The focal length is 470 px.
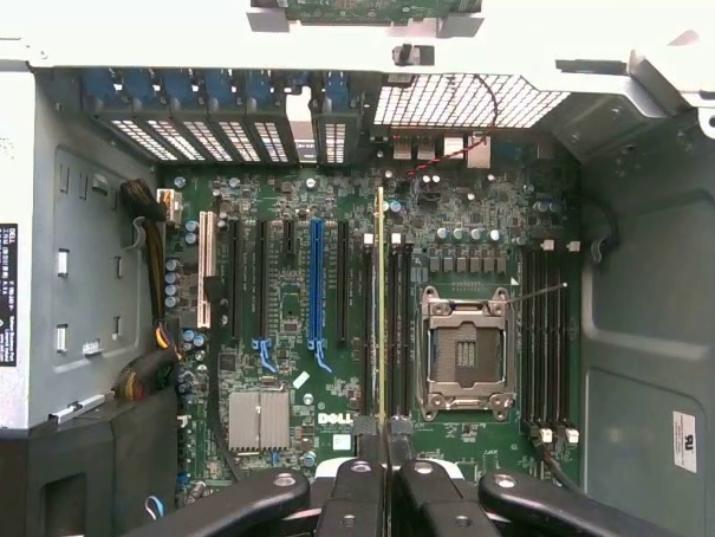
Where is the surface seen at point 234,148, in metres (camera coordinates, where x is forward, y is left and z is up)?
(0.317, 0.084, 0.081)

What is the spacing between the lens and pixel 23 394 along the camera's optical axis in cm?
20.4

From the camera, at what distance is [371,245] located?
13.61 inches

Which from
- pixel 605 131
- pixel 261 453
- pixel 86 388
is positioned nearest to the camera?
pixel 86 388

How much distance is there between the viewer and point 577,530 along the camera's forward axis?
85mm

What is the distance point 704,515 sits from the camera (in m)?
0.240

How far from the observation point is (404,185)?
34.8cm

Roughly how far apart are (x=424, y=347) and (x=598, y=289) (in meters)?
0.138

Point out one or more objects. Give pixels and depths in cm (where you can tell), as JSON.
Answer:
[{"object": "motherboard", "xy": [284, 308], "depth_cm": 35.6}, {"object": "empty processor socket", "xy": [463, 349], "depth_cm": 35.8}, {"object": "ram", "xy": [381, 308]}]

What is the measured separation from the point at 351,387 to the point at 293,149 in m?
0.180

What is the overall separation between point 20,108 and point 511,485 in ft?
0.810

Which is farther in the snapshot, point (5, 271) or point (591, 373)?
point (591, 373)

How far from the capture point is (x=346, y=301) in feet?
1.159

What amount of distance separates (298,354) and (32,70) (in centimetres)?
23.6

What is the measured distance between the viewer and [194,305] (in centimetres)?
35.2

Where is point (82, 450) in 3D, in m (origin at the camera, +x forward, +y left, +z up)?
(0.221, 0.134, -0.088)

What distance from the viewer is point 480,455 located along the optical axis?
14.08 inches

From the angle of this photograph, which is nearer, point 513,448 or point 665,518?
point 665,518
